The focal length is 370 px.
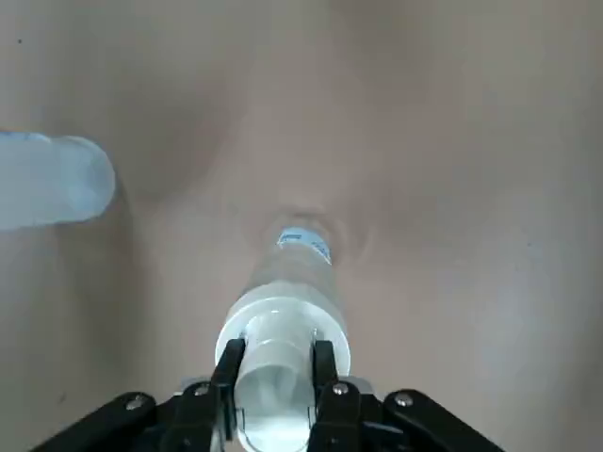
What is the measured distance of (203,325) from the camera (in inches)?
15.83

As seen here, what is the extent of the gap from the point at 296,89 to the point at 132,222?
223mm

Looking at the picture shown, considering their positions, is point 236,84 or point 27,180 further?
point 236,84

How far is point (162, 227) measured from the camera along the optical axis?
15.38 inches

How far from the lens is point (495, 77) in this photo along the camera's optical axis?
355mm

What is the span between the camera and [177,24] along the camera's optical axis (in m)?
0.363

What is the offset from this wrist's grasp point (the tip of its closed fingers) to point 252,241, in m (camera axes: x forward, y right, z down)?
(0.232, -0.044, -0.040)

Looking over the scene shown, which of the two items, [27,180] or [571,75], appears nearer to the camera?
[27,180]

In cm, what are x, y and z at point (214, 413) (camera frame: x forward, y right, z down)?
(9.9, -2.4, 5.1)

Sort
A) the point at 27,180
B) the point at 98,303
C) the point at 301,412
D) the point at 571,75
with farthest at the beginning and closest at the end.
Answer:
the point at 98,303, the point at 571,75, the point at 27,180, the point at 301,412

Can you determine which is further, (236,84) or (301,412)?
(236,84)

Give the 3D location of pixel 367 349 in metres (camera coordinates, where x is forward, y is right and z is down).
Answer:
(0.396, 0.071, 0.133)

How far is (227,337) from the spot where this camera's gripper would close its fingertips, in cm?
2.6

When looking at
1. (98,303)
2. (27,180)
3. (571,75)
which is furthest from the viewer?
(98,303)

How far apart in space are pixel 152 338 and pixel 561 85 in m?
0.499

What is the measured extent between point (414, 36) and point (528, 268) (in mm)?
263

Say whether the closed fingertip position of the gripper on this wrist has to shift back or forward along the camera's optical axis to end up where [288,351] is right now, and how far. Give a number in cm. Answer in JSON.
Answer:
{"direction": "back", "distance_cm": 2.1}

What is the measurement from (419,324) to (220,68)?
338 mm

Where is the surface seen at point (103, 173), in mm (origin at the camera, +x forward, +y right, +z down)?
(369, -203, -55)

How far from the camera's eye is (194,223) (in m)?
0.388

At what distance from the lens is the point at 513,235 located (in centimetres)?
37.3

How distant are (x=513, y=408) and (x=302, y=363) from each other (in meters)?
0.382

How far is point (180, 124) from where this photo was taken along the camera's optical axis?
0.376 m

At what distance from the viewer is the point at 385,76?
360 mm

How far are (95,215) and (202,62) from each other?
0.193m

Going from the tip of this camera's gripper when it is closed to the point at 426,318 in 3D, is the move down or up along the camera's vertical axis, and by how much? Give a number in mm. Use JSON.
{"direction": "down", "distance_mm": 43}

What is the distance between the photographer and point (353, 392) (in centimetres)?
10.6
